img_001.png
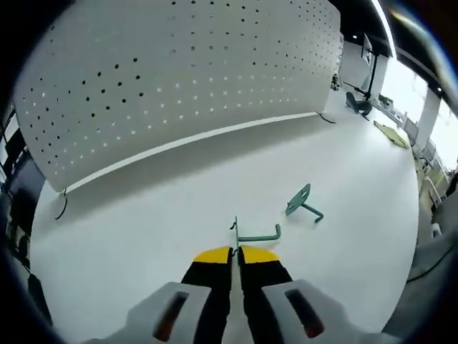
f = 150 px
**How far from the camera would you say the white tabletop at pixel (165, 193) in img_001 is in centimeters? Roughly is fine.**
17cm

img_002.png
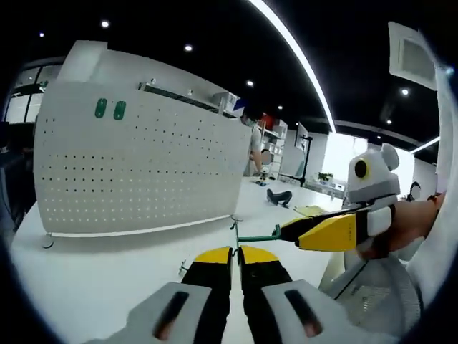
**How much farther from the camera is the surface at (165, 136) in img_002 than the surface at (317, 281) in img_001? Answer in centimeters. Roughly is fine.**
25cm

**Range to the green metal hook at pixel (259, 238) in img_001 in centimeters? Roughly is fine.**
13cm

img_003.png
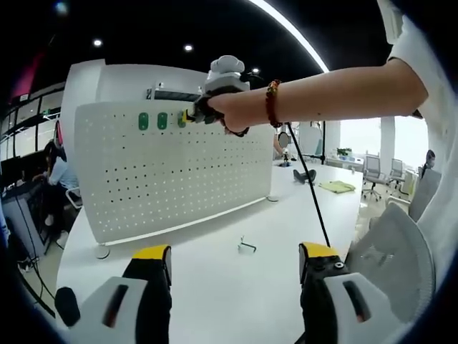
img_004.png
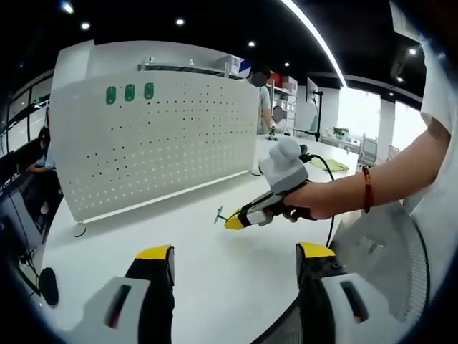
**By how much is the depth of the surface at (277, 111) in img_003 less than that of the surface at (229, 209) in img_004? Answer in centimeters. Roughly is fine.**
24cm

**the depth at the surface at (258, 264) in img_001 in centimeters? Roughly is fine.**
7cm

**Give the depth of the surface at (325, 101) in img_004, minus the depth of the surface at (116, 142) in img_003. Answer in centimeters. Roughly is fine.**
424cm

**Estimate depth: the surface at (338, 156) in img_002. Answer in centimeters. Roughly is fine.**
460cm

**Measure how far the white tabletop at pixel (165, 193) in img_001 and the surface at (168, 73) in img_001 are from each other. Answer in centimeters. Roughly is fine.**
16cm

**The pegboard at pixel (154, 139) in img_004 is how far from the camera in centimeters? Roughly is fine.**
36cm

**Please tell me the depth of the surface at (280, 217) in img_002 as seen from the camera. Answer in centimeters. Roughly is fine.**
70cm

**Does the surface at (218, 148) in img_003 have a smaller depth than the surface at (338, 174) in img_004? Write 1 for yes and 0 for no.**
1

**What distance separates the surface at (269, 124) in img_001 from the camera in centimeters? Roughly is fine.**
30cm

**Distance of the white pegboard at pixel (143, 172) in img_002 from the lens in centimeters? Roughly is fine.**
33cm

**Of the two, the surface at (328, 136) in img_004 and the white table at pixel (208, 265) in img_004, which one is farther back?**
The surface at (328, 136) in img_004

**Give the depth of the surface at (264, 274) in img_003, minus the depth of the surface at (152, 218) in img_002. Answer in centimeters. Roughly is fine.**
-11cm

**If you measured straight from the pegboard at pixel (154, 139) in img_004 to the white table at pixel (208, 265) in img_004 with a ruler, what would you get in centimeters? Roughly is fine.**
33cm

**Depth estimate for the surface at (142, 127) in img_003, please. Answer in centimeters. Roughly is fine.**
31cm

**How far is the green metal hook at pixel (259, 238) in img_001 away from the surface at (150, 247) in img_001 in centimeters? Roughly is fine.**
11cm

